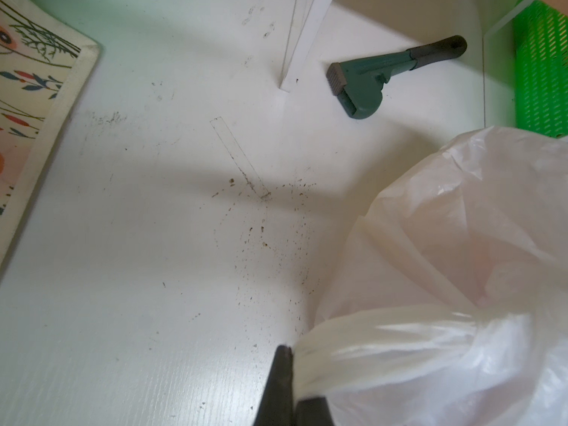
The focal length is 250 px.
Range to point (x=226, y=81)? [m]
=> 0.257
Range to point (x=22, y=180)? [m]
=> 0.194
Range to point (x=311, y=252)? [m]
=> 0.243
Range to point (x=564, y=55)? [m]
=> 0.290
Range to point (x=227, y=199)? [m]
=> 0.234
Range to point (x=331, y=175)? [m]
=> 0.264
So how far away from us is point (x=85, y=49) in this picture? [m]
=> 0.222
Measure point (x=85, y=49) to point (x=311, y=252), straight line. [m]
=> 0.255
